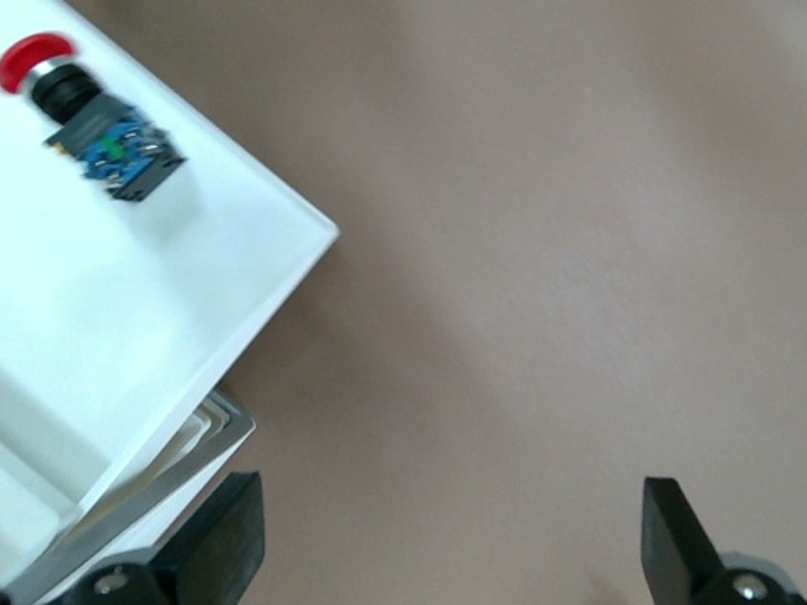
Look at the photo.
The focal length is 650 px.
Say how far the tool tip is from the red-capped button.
28.1 cm
